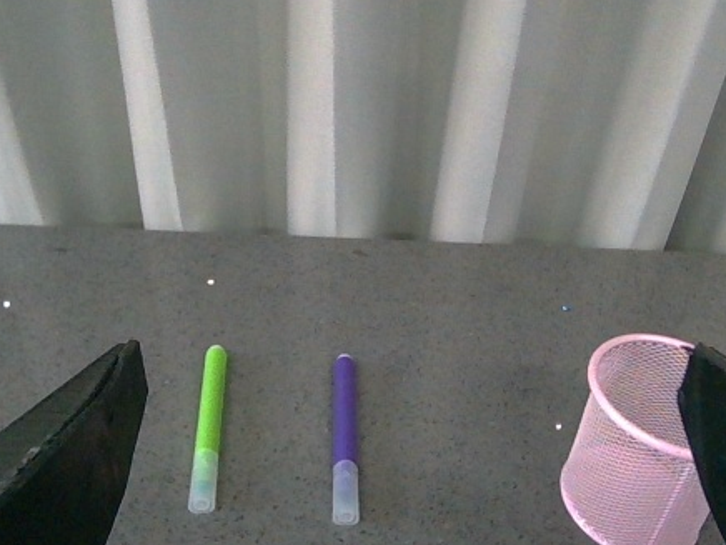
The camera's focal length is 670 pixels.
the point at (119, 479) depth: 92mm
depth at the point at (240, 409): 470mm
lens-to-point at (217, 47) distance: 578mm
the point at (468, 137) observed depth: 608mm
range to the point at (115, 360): 91mm
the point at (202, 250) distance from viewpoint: 634mm
